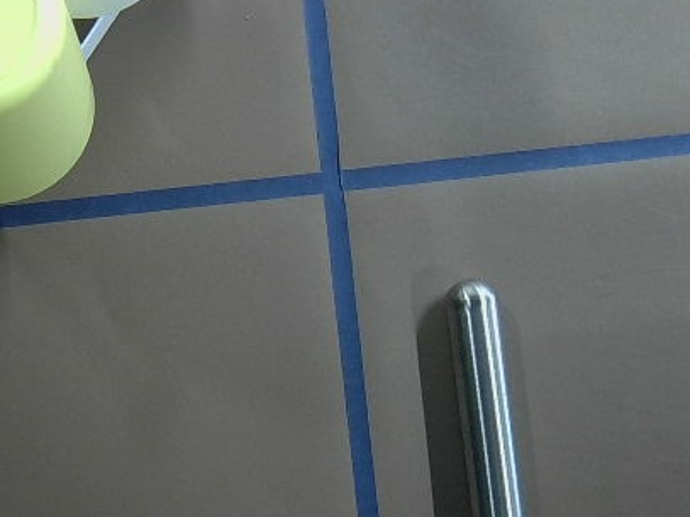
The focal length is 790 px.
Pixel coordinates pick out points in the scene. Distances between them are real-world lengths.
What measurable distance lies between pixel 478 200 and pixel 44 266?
20.3 cm

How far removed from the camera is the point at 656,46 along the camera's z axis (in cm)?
38.8

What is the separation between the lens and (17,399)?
0.35 meters

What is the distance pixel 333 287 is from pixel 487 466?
106 mm

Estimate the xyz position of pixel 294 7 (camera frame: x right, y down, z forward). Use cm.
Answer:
(-2.4, -11.5, 36.8)

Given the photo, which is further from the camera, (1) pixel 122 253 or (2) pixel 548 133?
(2) pixel 548 133

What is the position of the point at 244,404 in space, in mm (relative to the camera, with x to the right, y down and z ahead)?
(-46, 67, 360)

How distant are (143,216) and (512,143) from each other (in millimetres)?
174

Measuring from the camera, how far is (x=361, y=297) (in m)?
0.37

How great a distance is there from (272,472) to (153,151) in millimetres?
158

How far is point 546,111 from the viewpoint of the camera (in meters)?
0.38

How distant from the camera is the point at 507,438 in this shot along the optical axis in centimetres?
35.7

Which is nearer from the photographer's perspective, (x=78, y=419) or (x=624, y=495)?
(x=78, y=419)

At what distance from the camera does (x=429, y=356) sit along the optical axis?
1.216ft

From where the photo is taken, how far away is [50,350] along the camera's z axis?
13.77 inches

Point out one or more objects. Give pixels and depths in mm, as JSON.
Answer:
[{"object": "metal muddler", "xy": [494, 478], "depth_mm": 354}]

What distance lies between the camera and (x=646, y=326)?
0.38m
